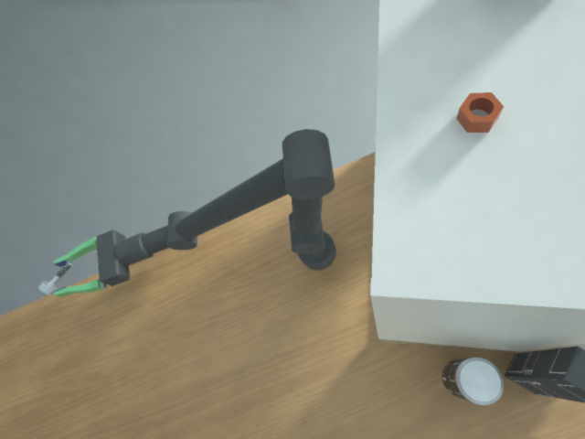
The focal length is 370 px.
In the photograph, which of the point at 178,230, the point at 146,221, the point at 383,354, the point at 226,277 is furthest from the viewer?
the point at 146,221

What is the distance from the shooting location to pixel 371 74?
1.638 metres

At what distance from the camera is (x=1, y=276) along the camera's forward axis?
1.688 m

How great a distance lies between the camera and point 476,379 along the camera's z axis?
450 mm

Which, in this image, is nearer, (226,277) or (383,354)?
(383,354)

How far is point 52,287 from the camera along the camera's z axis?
27.50 inches

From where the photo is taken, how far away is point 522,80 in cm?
28.7

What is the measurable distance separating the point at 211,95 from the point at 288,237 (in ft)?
4.311

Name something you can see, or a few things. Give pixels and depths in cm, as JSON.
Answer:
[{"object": "can", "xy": [473, 380], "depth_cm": 45.0}, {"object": "bolt", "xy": [49, 285], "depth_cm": 69.4}, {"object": "nut", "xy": [482, 104], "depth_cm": 28.0}, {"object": "box", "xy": [550, 372], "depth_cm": 40.9}]

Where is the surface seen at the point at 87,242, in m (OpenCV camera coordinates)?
(-0.387, 0.044, 0.705)

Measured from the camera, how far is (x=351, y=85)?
164.0 cm

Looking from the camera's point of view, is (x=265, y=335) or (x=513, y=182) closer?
(x=513, y=182)

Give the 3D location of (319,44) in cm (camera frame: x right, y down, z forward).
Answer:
(12.8, -82.9, 176.9)

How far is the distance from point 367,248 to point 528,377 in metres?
0.300

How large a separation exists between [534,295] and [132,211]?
1667 mm

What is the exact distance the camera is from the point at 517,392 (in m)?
0.547

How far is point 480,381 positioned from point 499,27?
38.3cm

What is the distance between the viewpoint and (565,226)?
24.2 centimetres
